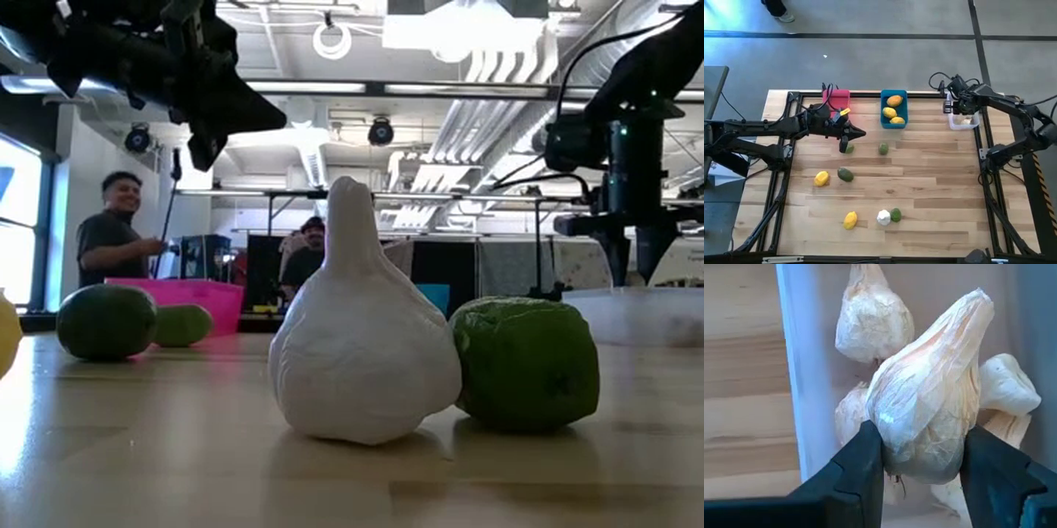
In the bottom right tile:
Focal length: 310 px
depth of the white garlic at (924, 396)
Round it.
around 9 centimeters

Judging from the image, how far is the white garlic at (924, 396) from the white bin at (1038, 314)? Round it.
around 12 centimeters

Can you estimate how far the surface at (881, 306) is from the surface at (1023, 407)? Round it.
around 9 centimeters

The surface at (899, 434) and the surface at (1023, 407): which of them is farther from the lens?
the surface at (1023, 407)

